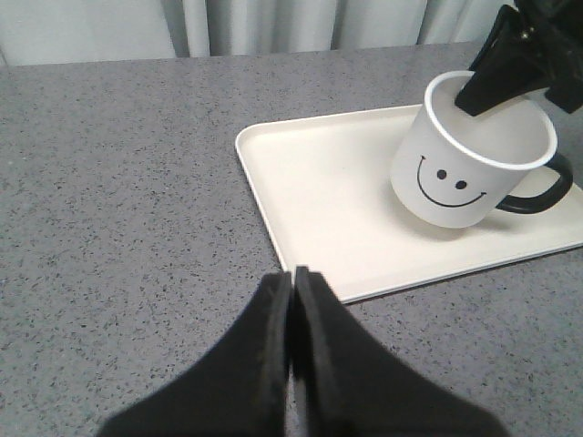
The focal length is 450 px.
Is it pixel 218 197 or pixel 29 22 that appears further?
pixel 29 22

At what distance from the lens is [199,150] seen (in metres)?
0.435

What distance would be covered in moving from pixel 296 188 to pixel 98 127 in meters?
0.210

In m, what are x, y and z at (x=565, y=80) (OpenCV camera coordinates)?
(0.161, -0.069, 0.265)

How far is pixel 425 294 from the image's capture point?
334 mm

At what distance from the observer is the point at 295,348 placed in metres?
0.106

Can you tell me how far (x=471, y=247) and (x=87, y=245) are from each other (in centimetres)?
30.3

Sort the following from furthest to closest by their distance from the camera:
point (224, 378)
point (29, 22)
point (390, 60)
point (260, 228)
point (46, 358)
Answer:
point (390, 60)
point (29, 22)
point (260, 228)
point (46, 358)
point (224, 378)

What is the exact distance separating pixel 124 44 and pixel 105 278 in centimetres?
33.0

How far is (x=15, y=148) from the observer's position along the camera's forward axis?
412 millimetres

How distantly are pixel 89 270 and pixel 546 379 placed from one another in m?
0.321

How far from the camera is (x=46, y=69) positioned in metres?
0.513

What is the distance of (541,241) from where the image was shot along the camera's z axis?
0.384m

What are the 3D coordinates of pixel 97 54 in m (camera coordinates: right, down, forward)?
(-0.232, -0.171, 0.535)

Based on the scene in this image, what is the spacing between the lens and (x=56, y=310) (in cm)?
29.8

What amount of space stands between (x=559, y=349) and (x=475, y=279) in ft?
0.233

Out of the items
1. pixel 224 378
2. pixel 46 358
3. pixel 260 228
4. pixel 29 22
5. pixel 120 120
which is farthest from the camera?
pixel 29 22

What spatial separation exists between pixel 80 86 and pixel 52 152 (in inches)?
4.59

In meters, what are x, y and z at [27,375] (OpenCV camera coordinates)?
(-0.157, 0.105, 0.266)

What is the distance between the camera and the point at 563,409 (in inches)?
11.10

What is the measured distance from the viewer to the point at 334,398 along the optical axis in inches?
2.52

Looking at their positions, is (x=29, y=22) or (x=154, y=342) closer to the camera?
(x=154, y=342)

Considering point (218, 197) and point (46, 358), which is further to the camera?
point (218, 197)
